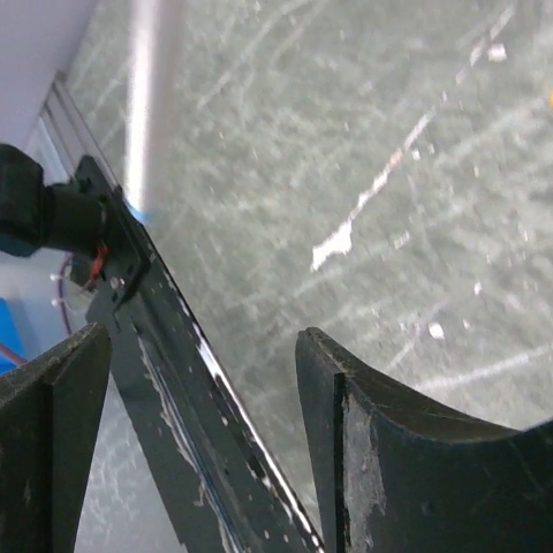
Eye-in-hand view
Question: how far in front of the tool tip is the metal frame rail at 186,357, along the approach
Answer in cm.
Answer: ~12.6 centimeters.

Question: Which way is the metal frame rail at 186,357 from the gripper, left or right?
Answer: Left.

